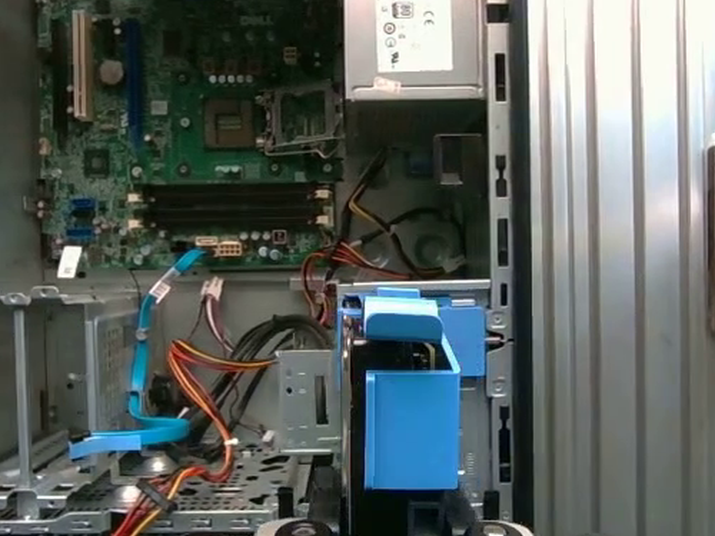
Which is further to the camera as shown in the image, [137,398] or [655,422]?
[655,422]

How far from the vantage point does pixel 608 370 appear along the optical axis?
19.19 inches

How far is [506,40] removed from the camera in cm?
31.6

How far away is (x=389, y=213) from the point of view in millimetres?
476

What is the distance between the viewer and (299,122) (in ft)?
1.516

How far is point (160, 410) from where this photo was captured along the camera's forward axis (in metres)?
0.440

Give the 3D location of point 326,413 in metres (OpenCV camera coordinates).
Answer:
(-0.018, 0.083, 0.321)

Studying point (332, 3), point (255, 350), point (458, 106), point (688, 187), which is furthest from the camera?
point (688, 187)

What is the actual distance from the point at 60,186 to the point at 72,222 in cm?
3.1

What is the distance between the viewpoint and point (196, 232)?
1.511 feet

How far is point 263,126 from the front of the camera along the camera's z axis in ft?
1.514

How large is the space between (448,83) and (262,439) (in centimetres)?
31.8

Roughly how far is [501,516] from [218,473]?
0.183 m

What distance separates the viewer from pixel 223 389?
415mm

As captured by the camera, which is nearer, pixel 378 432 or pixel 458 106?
pixel 378 432

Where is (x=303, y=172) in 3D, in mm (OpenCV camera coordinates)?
(-44, -78, 464)

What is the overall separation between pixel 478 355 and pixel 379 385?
0.205 metres

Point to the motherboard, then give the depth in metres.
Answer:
[199, 115], 0.463 metres
